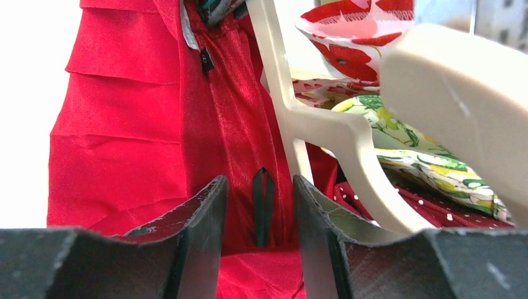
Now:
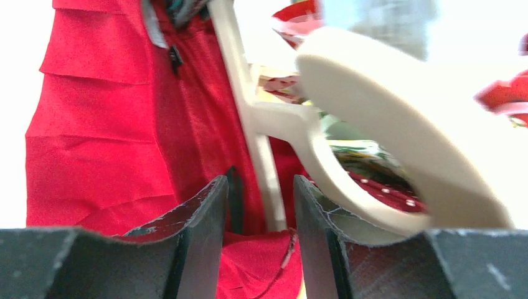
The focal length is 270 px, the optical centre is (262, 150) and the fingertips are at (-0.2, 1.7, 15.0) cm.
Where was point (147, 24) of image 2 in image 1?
[181, 23]
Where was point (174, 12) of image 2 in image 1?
[207, 10]
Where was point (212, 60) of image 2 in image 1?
[244, 60]
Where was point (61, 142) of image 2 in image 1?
[85, 142]
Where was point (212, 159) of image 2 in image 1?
[241, 162]
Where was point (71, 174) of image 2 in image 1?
[93, 174]
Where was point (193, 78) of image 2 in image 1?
[225, 78]
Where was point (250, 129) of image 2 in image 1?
[287, 133]
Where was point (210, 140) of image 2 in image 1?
[239, 143]
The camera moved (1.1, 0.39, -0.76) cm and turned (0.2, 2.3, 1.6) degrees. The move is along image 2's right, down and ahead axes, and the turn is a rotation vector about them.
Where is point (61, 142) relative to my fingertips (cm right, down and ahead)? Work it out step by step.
Match in image 1: (85, 142)
Lens distortion: small
Corrected for the turn = (85, 142) rotated by (-0.2, -2.3, -1.6) degrees = (69, 148)
Disparity in x = 69 - 61 = 8 px, too small to triangulate
Depth by eye ≈ 29.1 cm
Right of the camera ≈ -21.9 cm
Down from the camera ≈ -0.8 cm
From the fingertips = (right, down, depth) - fingertips = (-21.9, -0.8, 29.1) - (-0.2, 1.7, 15.0) = (-21.7, -2.5, 14.1) cm
Between the fingers? no
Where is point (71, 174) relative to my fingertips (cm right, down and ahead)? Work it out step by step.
Match in image 1: (93, 174)
Lens distortion: small
Corrected for the turn = (93, 174) rotated by (-0.2, -2.3, -1.6) degrees = (78, 181)
Disparity in x = 78 - 71 = 7 px, too small to triangulate
Depth by eye ≈ 29.8 cm
Right of the camera ≈ -21.3 cm
Down from the camera ≈ 2.7 cm
From the fingertips = (right, down, depth) - fingertips = (-21.3, 2.7, 29.8) - (-0.2, 1.7, 15.0) = (-21.1, 1.0, 14.8) cm
Between the fingers? no
